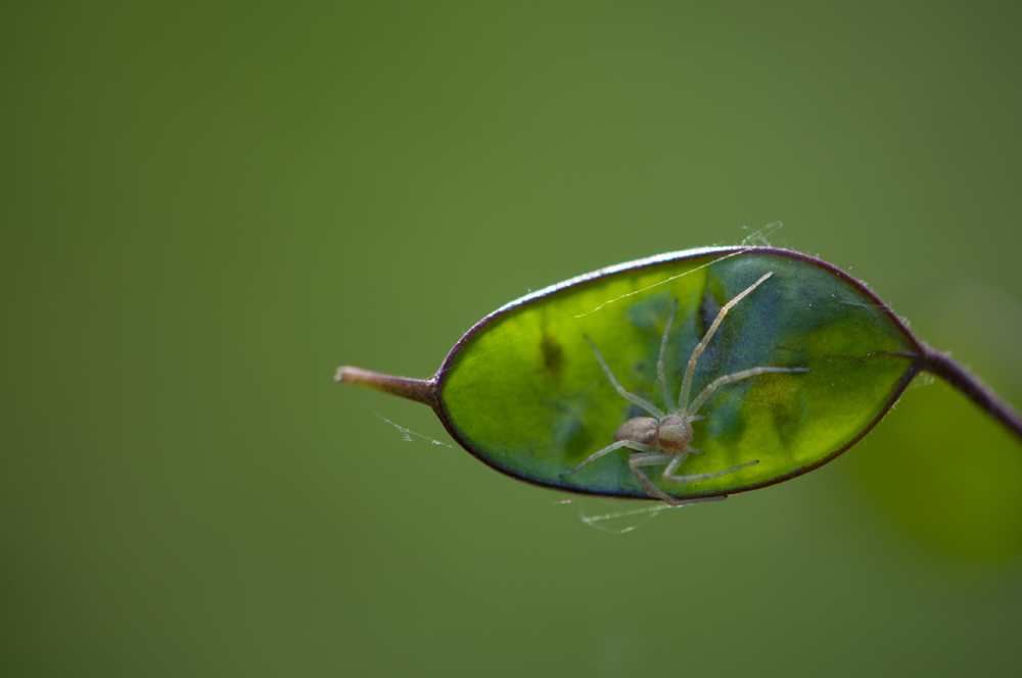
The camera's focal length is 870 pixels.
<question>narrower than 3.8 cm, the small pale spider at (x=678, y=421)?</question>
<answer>Yep.</answer>
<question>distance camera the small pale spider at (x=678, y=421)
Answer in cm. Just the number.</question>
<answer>7.3</answer>
